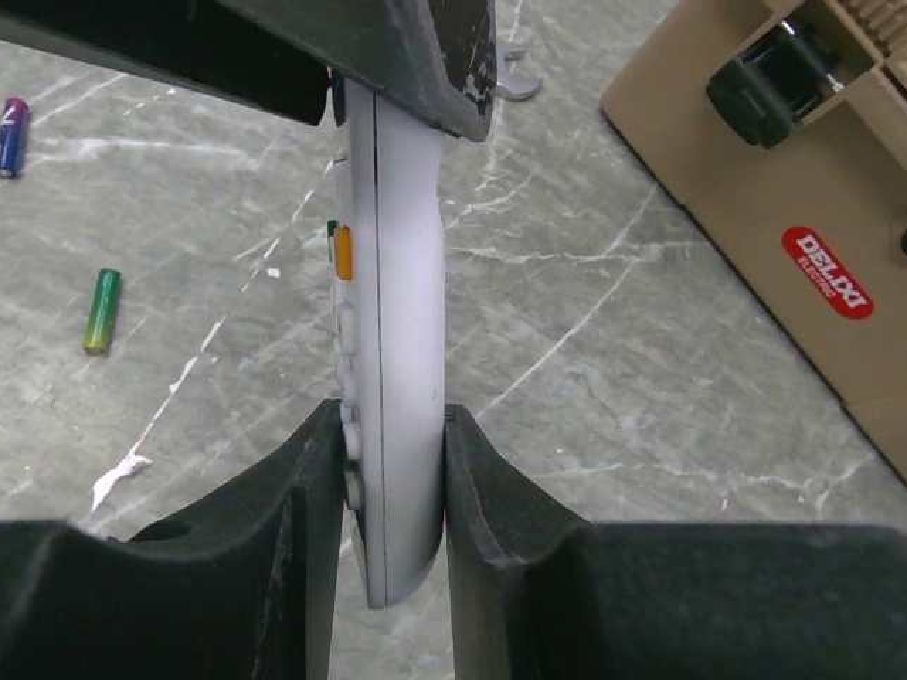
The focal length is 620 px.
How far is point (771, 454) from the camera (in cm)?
43.9
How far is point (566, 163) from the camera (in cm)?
45.8
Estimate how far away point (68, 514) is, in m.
0.281
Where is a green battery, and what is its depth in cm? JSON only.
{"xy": [99, 329], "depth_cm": 30.2}
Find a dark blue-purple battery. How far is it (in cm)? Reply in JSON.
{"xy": [12, 135], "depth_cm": 31.6}
